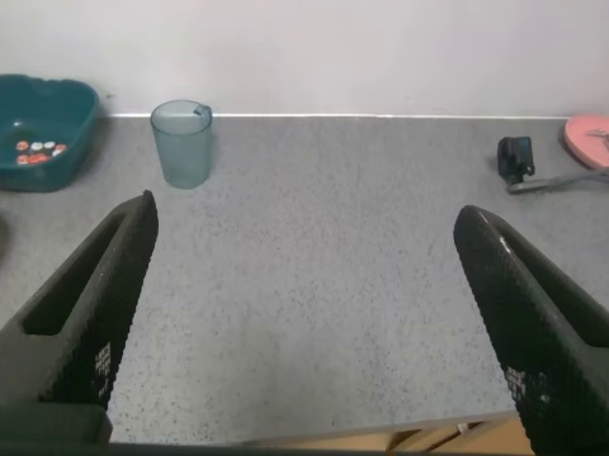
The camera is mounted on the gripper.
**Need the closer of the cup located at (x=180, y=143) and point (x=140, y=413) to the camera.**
Point (x=140, y=413)

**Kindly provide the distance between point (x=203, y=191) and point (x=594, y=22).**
Approximately 73.4 cm

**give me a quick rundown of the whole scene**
A speckled grey surface runs back to a pale wall, with a translucent teal cup and a teal container holding small red and white pieces on the left. On the right there's a small black object by a grey cable or strip, plus part of something pink at the edge. Two dark gripper fingers come in from the sides, and the middle of the surface is clear.

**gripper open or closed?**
It's open, with the two fingers spread well apart.

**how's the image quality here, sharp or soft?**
It's a bit soft and grainy, but the main objects are still easy to make out.

